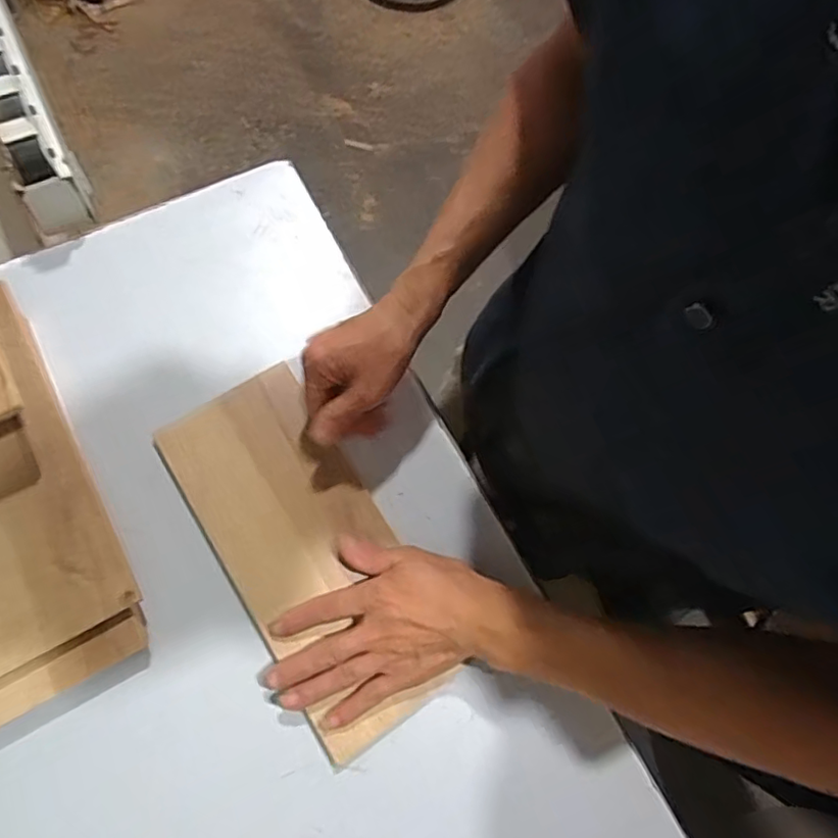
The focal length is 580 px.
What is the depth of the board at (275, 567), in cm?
48.4
